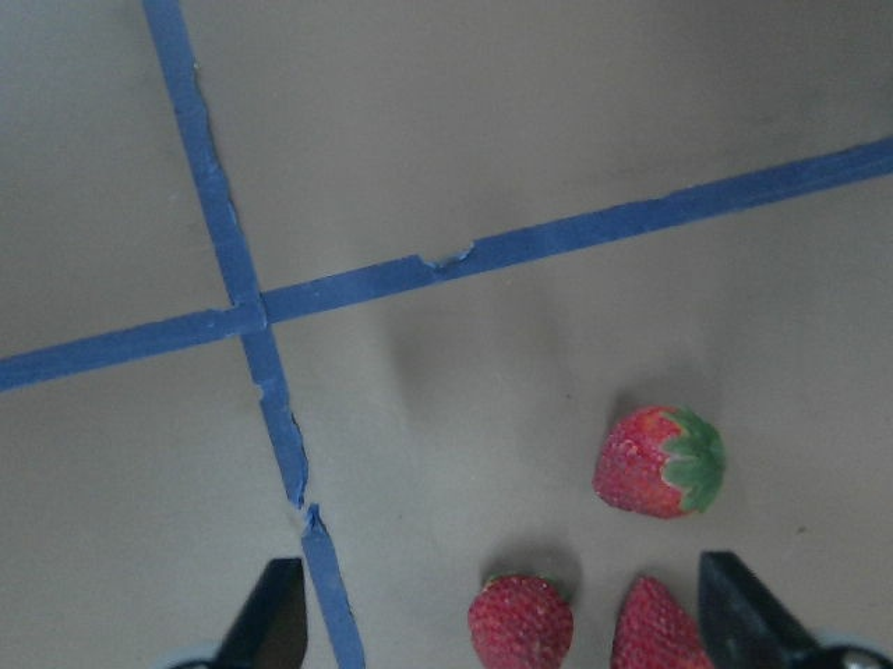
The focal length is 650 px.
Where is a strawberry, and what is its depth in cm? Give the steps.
Location: (662, 460)
Opposite edges: (603, 447), (721, 474)
Size in pixels = √((721 − 603)² + (474 − 447)²) = 121 px
True size ≈ 3.1 cm
Depth = focal length × true size ÷ size in pixels = 650 × 3.1 ÷ 121 = 16.7 cm
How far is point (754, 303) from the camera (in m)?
0.192
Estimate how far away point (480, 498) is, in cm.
20.5
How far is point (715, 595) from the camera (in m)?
0.137
